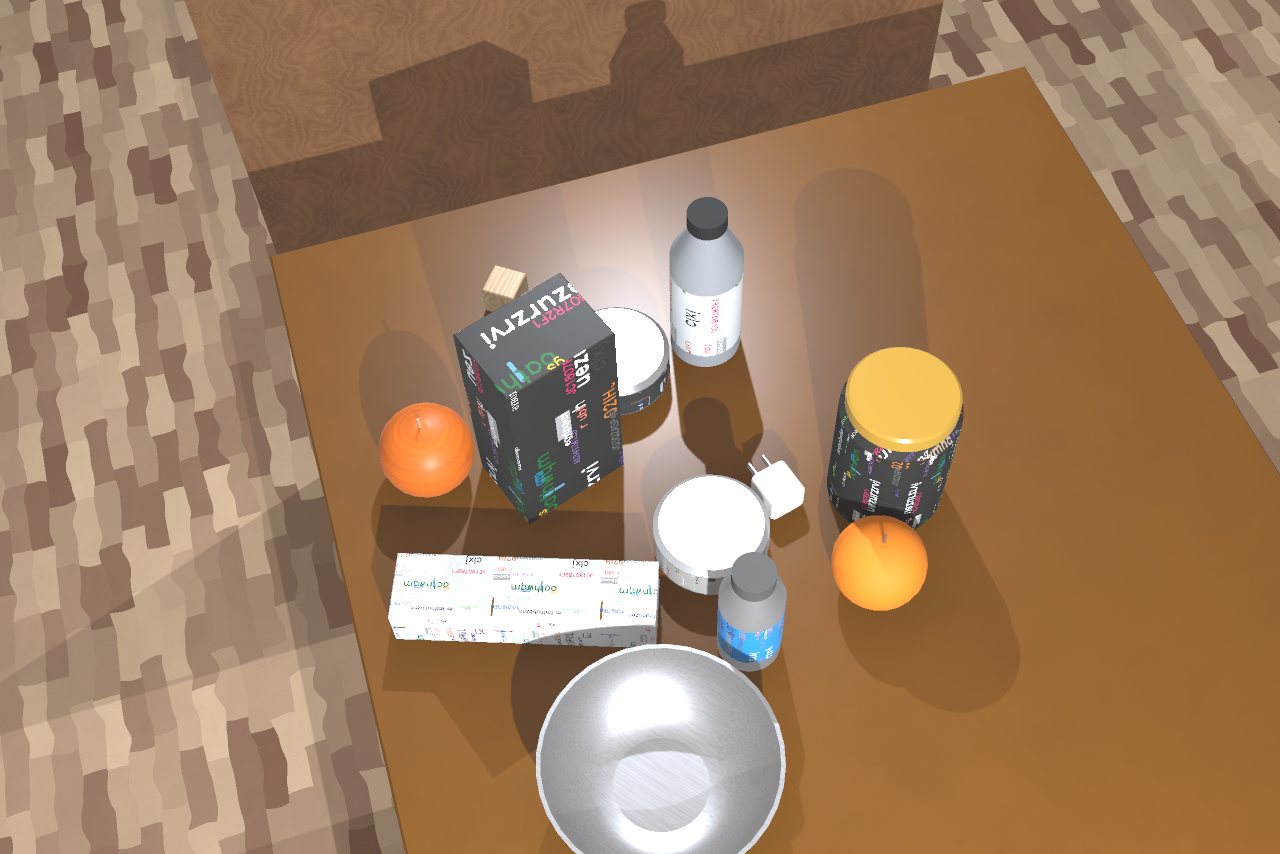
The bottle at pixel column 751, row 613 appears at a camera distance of 0.997 metres.
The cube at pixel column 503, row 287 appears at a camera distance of 1.219 metres.
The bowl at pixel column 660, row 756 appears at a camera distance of 1.031 metres.
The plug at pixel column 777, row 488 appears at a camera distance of 1.114 metres.
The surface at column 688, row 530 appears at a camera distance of 1.089 metres.
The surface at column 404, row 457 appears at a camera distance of 1.100 metres.
